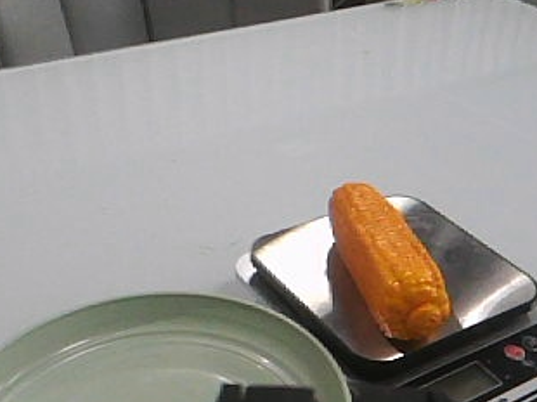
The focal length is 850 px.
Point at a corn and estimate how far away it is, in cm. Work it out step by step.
Pixel: (401, 283)
Edge pixels: (354, 277), (421, 242)
Size in the image = √((421 - 354)² + (277 - 242)²) = 76 px
Actual size ≈ 4.2 cm
Depth = focal length × actual size / size in the image = 850 × 4.2 / 76 = 47.0 cm
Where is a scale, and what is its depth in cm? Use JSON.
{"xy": [501, 361], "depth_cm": 46.9}
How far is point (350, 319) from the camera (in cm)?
47.1
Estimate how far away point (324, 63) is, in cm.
90.2
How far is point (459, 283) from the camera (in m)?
0.505
